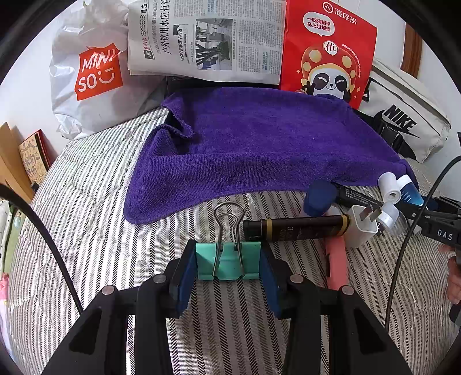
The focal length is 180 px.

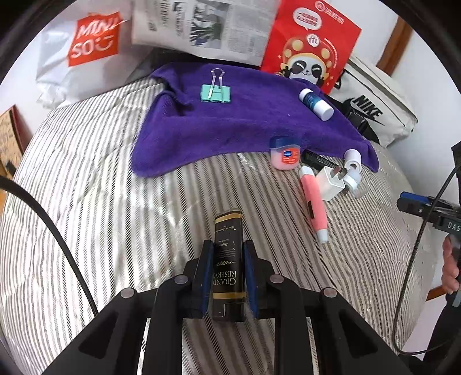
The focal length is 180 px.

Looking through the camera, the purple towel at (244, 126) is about 16.2 cm away.
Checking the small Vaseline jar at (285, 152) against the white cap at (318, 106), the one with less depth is the small Vaseline jar.
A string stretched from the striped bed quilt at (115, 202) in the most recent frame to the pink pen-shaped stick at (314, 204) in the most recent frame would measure 18.3 cm.
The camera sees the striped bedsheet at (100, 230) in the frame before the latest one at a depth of 13.0 cm.
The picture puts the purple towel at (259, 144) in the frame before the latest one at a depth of 20.0 cm.
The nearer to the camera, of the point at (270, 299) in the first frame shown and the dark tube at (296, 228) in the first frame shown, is the point at (270, 299) in the first frame shown.
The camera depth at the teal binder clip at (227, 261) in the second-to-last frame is 10.8 cm.
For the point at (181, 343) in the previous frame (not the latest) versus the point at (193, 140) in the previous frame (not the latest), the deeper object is the point at (193, 140) in the previous frame (not the latest).
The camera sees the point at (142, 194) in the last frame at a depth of 13.9 cm.
